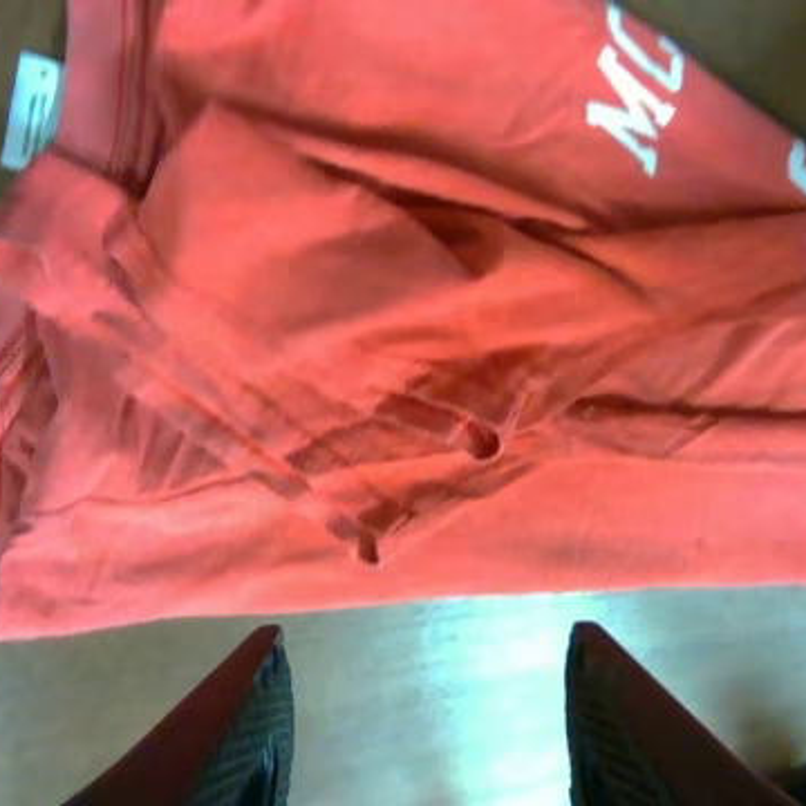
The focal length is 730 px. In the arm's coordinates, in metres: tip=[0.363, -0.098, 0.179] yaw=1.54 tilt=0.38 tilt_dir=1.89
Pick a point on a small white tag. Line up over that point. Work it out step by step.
Small white tag: pixel (36, 99)
Going straight down, the gripper lands at: (260, 354)
Offset right in the image ≈ -0.058 m
Offset up in the image ≈ 0.078 m
Image right, in the arm's axes = (cos(yaw), sin(yaw)) = (cos(1.54), sin(1.54)) = (0.031, 1.000)
Image up, in the arm's axes = (-sin(yaw), cos(yaw)) = (-1.000, 0.031)
Move = offset right × image right + offset up × image up = -0.058 × (0.031, 1.000) + 0.078 × (-1.000, 0.031) = (-0.080, -0.056) m
New position = tip + move = (0.363, -0.098) + (-0.080, -0.056) = (0.283, -0.154) m
Distance to move = √((-0.080)² + (-0.056)²) = 0.098 m
Already lined up (within 0.02 m)? 0.098 ≥ 0.02, so no
